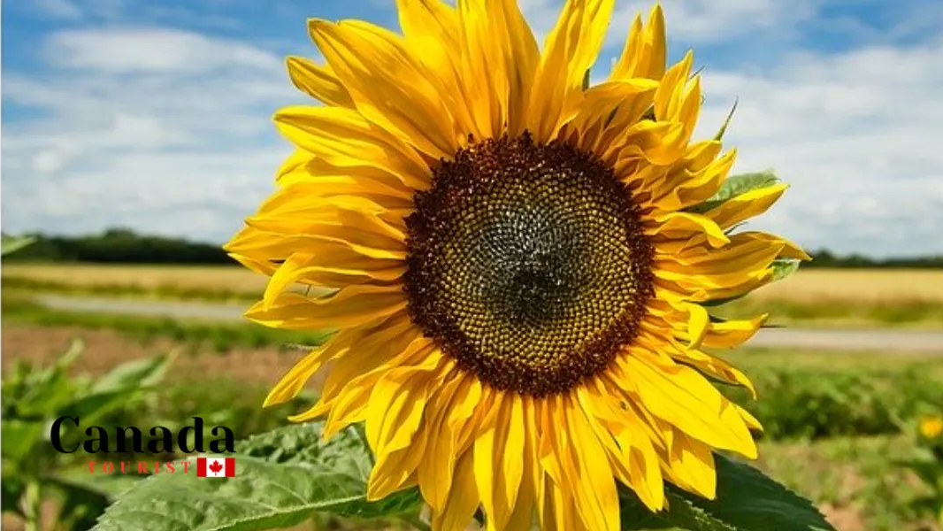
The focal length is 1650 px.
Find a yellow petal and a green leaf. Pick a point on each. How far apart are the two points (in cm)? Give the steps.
Yellow petal: pixel (329, 308), depth: about 80.6 cm
Green leaf: pixel (118, 388), depth: about 133.9 cm
Difference in the image plane: about 24.6 cm
Depth difference = 133.9 - 80.6 = 53.3 cm
Distance = sqrt(difference in the image plane^2 + depth difference^2) = sqrt(24.6^2 + 53.3^2) = 58.7 cm
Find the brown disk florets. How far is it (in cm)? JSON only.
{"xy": [528, 265], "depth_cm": 82.5}
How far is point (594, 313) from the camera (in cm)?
83.1
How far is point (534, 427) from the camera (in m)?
0.82
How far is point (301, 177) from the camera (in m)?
0.79
